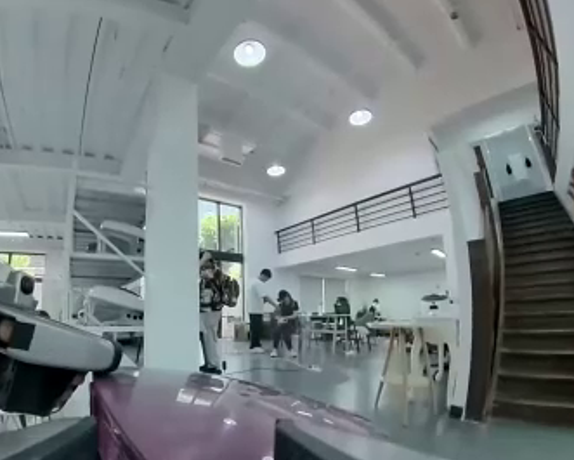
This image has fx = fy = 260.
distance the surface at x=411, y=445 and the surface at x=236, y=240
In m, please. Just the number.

7.20

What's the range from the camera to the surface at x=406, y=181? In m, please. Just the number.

6.61

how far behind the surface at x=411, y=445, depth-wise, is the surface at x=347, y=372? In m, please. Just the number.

2.02

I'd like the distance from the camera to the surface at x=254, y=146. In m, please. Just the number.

7.95

